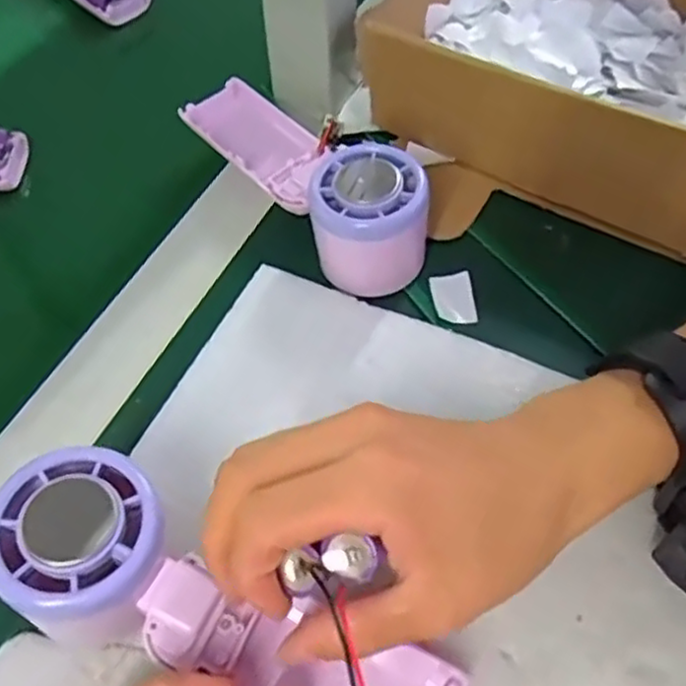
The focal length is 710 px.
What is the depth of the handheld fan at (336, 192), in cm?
37.0
